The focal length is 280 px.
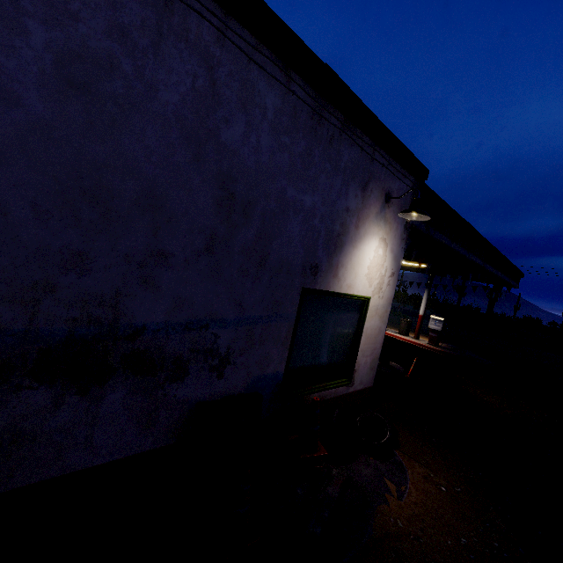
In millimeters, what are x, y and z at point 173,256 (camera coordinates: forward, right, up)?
(2506, -959, 223)

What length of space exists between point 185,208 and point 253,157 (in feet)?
3.01

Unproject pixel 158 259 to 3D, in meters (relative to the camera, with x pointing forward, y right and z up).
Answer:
(2.43, -1.06, 0.19)

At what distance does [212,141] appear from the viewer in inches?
100

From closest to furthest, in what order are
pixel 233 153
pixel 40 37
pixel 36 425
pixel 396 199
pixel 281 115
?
pixel 40 37 < pixel 36 425 < pixel 233 153 < pixel 281 115 < pixel 396 199

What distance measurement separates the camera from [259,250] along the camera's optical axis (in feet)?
10.2

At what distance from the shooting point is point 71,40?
1814 millimetres

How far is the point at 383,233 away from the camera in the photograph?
4773 mm

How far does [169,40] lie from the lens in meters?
2.17

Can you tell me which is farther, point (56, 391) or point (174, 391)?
point (174, 391)

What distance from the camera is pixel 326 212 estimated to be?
12.3ft

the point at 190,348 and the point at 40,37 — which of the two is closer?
the point at 40,37

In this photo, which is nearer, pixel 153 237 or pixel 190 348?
pixel 153 237

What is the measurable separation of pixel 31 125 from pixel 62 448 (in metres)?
2.33

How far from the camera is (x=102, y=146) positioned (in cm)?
202

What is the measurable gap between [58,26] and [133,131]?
65 centimetres

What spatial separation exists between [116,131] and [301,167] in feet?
6.27

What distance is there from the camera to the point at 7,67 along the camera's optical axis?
65.2 inches

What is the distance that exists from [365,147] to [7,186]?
12.9 ft

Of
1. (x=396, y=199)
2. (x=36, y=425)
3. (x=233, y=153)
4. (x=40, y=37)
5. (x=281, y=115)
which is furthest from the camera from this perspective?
(x=396, y=199)

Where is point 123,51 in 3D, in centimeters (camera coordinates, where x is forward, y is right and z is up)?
(200, -112, 163)

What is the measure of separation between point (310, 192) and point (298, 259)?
84cm

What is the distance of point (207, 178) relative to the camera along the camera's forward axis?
257cm
